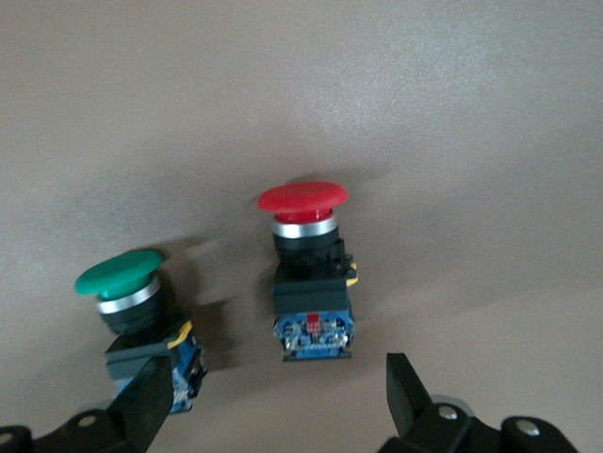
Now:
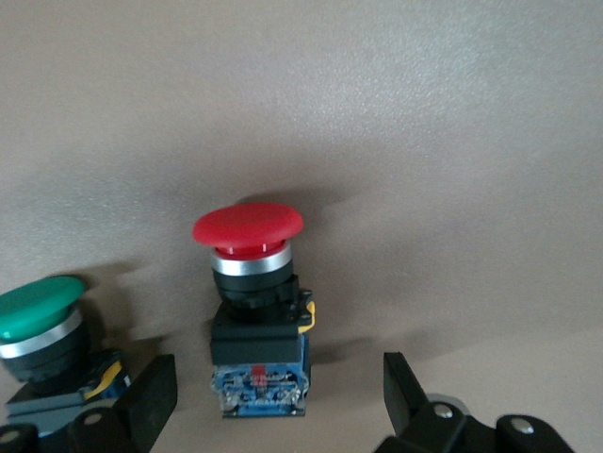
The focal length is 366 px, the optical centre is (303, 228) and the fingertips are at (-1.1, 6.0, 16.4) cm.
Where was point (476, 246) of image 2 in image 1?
[490, 214]
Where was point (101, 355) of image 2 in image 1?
[174, 316]
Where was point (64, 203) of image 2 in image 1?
[142, 188]
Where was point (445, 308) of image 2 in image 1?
[465, 268]
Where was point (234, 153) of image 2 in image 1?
[284, 141]
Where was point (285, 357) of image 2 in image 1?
[335, 306]
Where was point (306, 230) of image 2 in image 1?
[348, 203]
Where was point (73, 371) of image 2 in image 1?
[156, 326]
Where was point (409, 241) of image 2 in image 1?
[433, 210]
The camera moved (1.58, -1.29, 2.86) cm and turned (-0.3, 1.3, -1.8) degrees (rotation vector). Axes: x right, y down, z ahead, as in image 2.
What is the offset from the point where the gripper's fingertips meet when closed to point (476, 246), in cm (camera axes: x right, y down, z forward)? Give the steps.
Same point in image 1: (490, 214)
Lens distortion: small
Without the rotation = (490, 214) rotated by (0.3, -1.3, 1.8) degrees = (480, 218)
Parallax in y = 218 - 246 = -28 px
Pixels from centre = 218 - 228 = -10 px
Depth = (focal length · move down - pixels from centre · move ahead) / parallax = (366 · (-1.29) - (-10) · 2.86) / (-28) = (-472.14 - (-28.6)) / (-28) = -443.54 / (-28) = 15.8 cm
Right of the camera = (x - centre x) · depth / focal length = (476 - 303) · 15.8 / 366 = 7.5 cm
Down from the camera = (y - centre y) · depth / focal length = (246 - 228) · 15.8 / 366 = 0.8 cm
Offset = (right, down, depth) - fingertips = (7.5, 0.8, 15.8) - (-1.1, 6.0, 16.4) = (8.6, -5.2, -0.6) cm
Between the fingers? no
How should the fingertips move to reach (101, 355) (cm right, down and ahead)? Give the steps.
Same point in image 1: (174, 316)
Lens distortion: small
Without the rotation = (174, 316) rotated by (0.3, -1.3, 1.8) degrees = (162, 310)
Parallax in x = 162 - 101 = 61 px
Pixels from centre = 162 - 303 = -141 px
Depth = (focal length · move right - pixels from centre · move ahead) / parallax = (366 · 1.58 - (-141) · 2.86) / 61 = (578.28 - (-403.26)) / 61 = 981.54 / 61 = 16.1 cm
Right of the camera ≈ -9.0 cm
Down from the camera ≈ 5.7 cm
Offset = (right, down, depth) - fingertips = (-9.0, 5.7, 16.1) - (-1.1, 6.0, 16.4) = (-7.9, -0.3, -0.3) cm
Between the fingers? no
